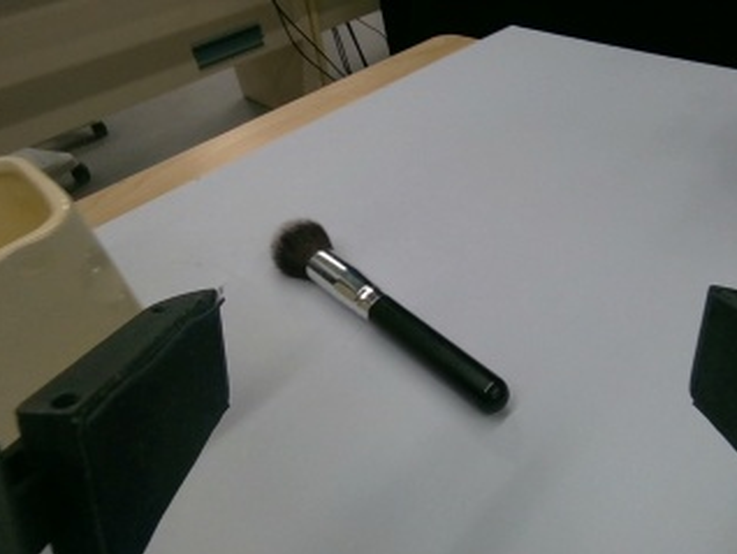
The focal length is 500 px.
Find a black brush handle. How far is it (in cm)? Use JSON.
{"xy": [476, 383], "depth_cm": 21.4}
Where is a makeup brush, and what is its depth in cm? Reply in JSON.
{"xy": [307, 260], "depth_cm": 28.0}
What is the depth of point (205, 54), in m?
1.361
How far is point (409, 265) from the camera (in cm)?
29.4
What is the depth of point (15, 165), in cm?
19.3
